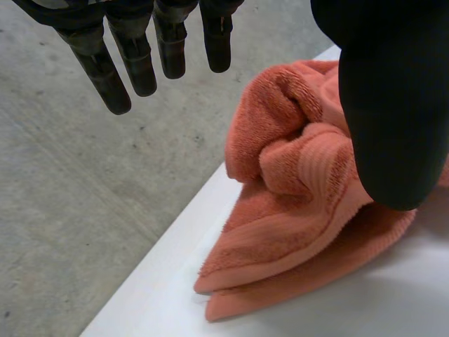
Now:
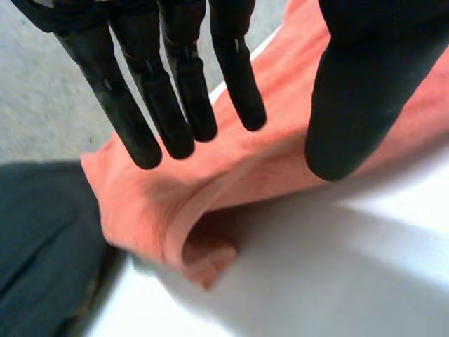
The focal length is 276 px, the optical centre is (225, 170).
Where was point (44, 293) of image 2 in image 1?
out of view
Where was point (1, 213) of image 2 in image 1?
out of view
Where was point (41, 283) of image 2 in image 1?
out of view
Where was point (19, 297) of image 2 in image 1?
out of view
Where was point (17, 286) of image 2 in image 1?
out of view
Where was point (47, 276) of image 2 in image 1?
out of view
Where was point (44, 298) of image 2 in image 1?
out of view
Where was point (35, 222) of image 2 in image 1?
out of view
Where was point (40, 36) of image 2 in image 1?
out of view
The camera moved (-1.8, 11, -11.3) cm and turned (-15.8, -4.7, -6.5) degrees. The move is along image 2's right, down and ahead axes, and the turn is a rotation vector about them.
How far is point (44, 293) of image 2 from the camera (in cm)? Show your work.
Match in image 1: out of view, so can't triangulate
Estimated depth ≈ 20.1 cm
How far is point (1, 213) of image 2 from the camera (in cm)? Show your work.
Match in image 1: out of view, so can't triangulate
Estimated depth ≈ 21.8 cm
